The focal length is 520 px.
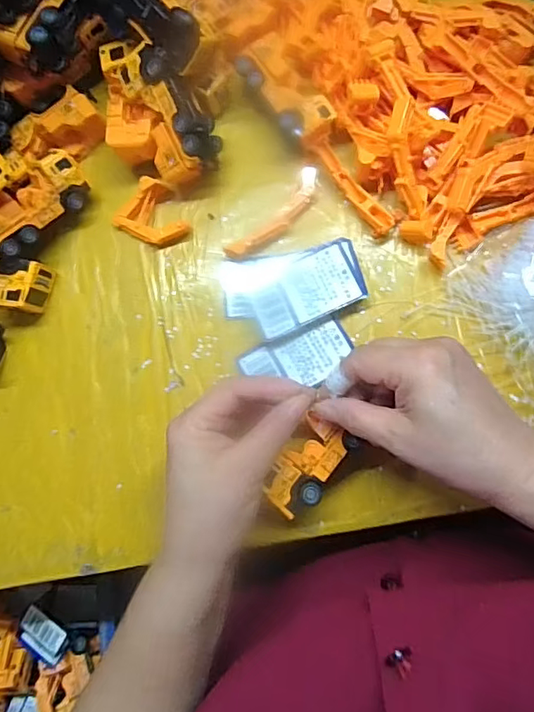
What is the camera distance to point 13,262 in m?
0.390

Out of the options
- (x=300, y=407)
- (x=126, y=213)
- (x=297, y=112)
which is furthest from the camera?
(x=126, y=213)

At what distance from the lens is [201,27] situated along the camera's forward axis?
354 millimetres

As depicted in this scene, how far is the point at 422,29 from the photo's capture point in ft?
1.253

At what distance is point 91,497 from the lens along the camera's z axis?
40.4 cm

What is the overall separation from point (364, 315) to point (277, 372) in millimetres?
80

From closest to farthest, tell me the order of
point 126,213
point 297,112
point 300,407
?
point 300,407 < point 297,112 < point 126,213

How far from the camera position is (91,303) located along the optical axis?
0.425 meters

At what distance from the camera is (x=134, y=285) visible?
421 mm

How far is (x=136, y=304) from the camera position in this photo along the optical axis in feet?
1.375

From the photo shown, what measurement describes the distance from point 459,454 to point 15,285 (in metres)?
0.331

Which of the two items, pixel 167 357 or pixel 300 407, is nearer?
pixel 300 407

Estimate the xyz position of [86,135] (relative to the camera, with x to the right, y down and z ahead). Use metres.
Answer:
(-0.156, -0.194, 0.432)

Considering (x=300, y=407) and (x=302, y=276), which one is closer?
(x=300, y=407)

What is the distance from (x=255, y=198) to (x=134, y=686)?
32.6cm

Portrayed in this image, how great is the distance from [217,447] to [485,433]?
0.477 ft

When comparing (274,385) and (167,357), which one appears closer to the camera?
(274,385)

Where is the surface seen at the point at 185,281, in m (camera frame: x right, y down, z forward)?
(-0.065, -0.063, 0.414)

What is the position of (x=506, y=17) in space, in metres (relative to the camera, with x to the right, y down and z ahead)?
(0.190, -0.270, 0.377)

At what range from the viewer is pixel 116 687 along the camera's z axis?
308mm

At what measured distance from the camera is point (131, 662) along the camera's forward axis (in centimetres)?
30.6

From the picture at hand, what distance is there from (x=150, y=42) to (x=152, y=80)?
29 mm

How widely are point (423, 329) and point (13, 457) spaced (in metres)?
0.328
